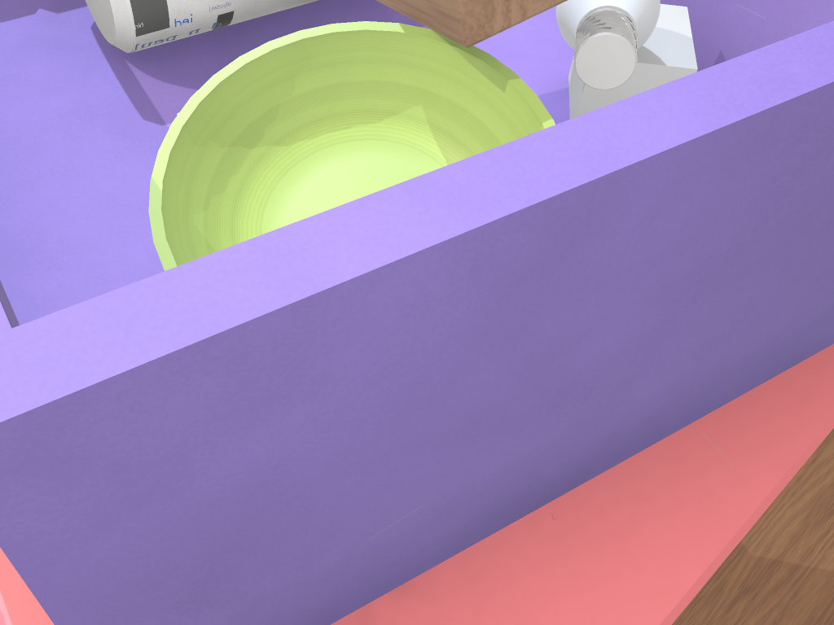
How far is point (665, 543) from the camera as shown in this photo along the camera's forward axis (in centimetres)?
22.6

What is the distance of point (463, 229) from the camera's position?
0.12 m

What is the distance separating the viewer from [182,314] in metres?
0.11

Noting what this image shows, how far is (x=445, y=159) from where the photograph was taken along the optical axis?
249 millimetres

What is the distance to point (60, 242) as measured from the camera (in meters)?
0.26

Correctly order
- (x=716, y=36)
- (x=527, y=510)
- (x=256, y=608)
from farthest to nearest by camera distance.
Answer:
(x=716, y=36) → (x=527, y=510) → (x=256, y=608)

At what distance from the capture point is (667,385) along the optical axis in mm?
211

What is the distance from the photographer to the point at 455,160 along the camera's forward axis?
0.814 feet

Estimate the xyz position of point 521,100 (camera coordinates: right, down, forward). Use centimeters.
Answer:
(2.6, -5.4, 23.4)

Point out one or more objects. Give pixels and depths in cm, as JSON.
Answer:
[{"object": "bulb", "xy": [607, 37], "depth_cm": 24.1}]

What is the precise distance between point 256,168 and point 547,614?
0.440 ft

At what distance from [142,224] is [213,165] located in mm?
44

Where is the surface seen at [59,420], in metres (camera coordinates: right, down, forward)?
(-0.039, 0.012, 0.102)

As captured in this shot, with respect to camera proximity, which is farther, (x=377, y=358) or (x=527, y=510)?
(x=527, y=510)

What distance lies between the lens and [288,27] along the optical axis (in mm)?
332

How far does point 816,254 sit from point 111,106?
0.22m

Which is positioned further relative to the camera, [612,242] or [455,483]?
[455,483]

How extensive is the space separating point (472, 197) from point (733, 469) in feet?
0.49
